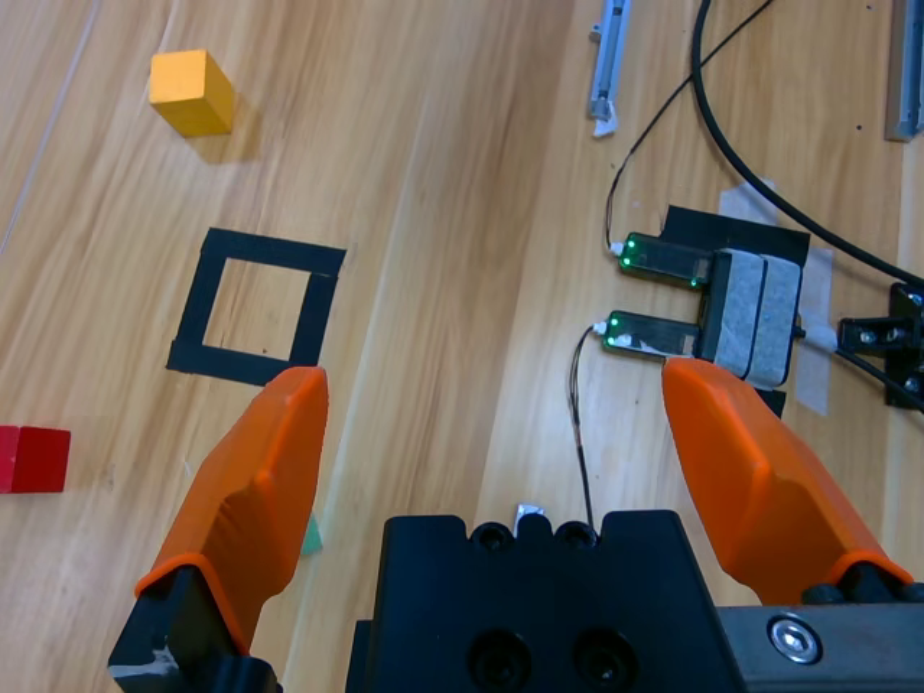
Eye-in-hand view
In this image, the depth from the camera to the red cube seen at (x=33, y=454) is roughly 14 inches.
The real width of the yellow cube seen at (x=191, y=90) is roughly 2 inches.
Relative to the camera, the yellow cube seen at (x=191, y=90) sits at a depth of 15 inches.
